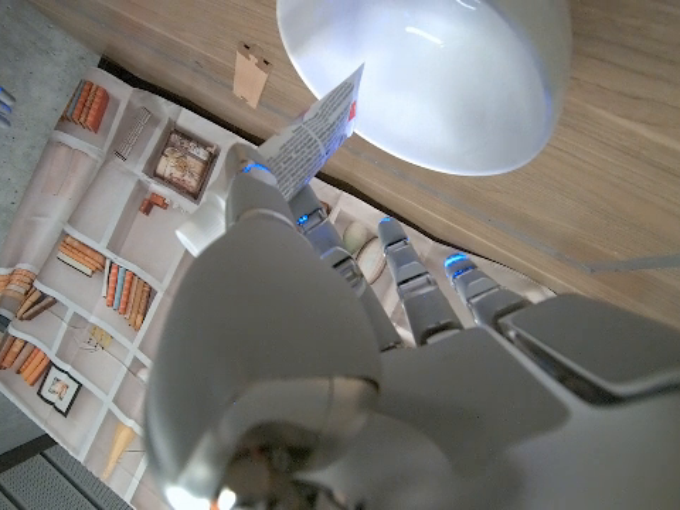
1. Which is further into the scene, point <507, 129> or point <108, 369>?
point <108, 369>
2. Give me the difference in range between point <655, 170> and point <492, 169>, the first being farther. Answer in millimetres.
approx. 39 millimeters
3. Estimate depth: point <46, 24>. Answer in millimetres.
approx. 758 millimeters
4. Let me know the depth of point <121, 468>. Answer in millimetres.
approx. 688 millimeters
